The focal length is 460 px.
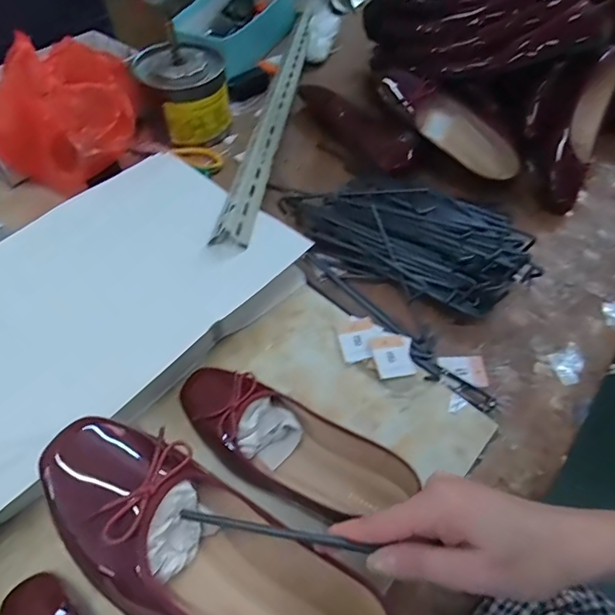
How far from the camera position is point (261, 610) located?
30.4 centimetres

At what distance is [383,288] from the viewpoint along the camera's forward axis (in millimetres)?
590

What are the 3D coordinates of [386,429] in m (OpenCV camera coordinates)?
(0.083, 0.128, 0.479)

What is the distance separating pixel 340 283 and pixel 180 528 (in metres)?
0.36

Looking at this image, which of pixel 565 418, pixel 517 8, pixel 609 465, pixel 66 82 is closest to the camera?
pixel 565 418

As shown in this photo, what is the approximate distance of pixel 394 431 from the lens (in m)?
0.48

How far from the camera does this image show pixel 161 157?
614 mm

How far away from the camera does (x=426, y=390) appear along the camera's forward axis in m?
0.51

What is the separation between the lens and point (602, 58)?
63.9 cm

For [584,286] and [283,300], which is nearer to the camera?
[283,300]

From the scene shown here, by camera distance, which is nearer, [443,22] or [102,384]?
[102,384]

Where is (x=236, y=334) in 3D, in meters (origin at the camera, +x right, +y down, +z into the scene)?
(-0.084, 0.032, 0.539)

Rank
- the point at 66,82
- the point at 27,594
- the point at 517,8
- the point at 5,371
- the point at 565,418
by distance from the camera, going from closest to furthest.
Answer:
1. the point at 27,594
2. the point at 5,371
3. the point at 565,418
4. the point at 66,82
5. the point at 517,8

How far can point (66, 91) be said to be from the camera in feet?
1.88

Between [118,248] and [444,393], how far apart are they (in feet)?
1.32

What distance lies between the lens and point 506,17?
2.149ft

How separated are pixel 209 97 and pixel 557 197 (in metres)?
0.56

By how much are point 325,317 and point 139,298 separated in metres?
0.22

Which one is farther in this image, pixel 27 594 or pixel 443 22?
pixel 443 22

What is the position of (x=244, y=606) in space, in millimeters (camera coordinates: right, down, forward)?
(-42, 197, 301)

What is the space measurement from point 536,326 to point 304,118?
1.697 feet

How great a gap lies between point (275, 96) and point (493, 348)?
20.81 inches

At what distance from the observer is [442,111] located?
70.5 cm
